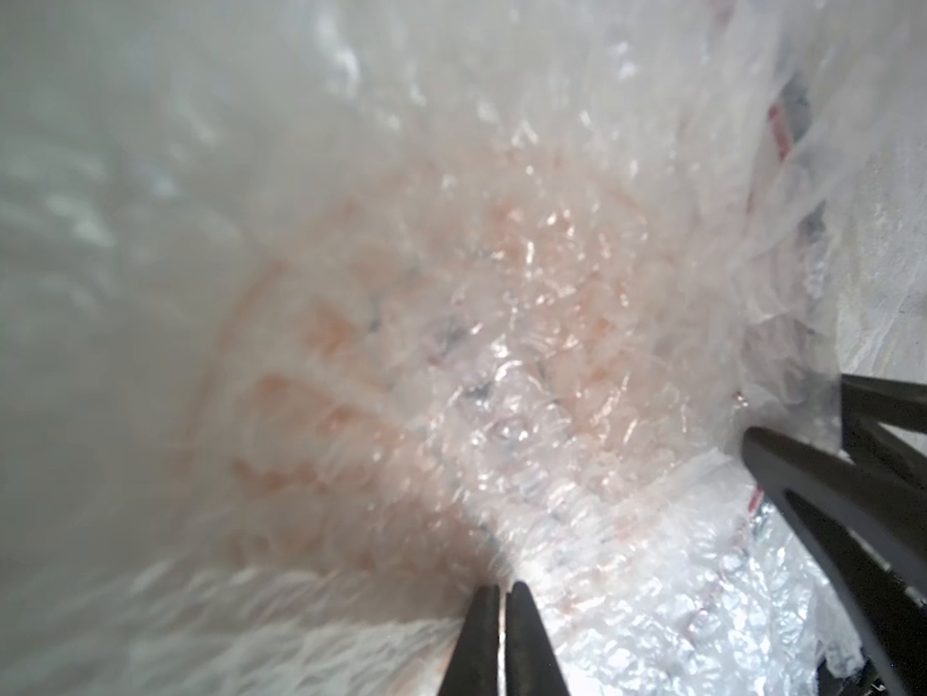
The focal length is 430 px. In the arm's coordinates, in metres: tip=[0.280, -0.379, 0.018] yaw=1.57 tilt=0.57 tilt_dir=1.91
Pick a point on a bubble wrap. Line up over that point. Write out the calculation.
Bubble wrap: pixel (570, 350)
Spot straight below the gripper: (513, 584)
Gap right in the image ≈ 0.011 m
Gap up in the image ≈ 0.049 m
Image right, in the arm's axes = (cos(yaw), sin(yaw)) = (cos(1.57), sin(1.57)) = (0.001, 1.000)
Image up, in the arm's axes = (-sin(yaw), cos(yaw)) = (-1.000, 0.001)
Move = gap right × image right + gap up × image up = 0.011 × (0.001, 1.000) + 0.049 × (-1.000, 0.001) = (-0.049, 0.011) m
New position = tip + move = (0.280, -0.379) + (-0.049, 0.011) = (0.231, -0.368) m
Length of the move = √((-0.049)² + 0.011²) = 0.050 m
Lined up before moving (within 0.02 m)? 0.050 ≥ 0.02, so no
